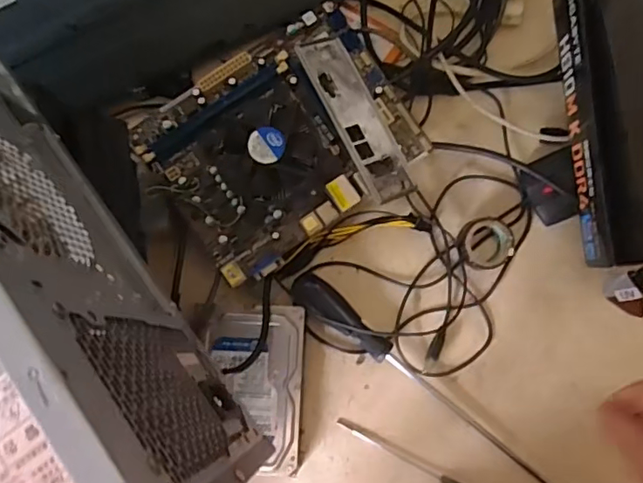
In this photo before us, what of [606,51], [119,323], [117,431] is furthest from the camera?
[606,51]

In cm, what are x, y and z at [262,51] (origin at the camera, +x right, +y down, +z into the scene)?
(-5.2, -16.7, 49.2)

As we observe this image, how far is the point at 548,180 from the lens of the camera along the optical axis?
0.48m

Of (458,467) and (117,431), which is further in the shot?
(458,467)

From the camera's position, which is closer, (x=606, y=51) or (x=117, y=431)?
(x=117, y=431)

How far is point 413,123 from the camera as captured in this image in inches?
19.67

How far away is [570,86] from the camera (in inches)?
17.75

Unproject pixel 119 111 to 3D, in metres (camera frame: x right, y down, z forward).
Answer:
(-0.195, -0.125, 0.537)

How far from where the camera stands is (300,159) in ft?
1.54

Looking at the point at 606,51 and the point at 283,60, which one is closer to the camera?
the point at 606,51

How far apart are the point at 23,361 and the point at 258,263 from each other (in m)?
0.33

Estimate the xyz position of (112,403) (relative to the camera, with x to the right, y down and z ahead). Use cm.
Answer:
(-7.1, 5.5, 18.6)

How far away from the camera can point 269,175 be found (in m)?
0.46

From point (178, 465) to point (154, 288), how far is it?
6.05 inches

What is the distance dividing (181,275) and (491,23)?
14.19 inches

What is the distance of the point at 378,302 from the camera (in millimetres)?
499

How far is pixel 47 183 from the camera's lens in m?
0.27

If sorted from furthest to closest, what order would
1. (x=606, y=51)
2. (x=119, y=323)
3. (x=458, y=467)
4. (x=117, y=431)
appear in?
(x=458, y=467) → (x=606, y=51) → (x=119, y=323) → (x=117, y=431)

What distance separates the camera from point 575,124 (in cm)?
45.0

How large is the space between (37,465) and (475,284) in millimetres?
395

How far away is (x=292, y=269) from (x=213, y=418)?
250mm

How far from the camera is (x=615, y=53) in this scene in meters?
0.40

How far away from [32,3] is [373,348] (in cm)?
40.8
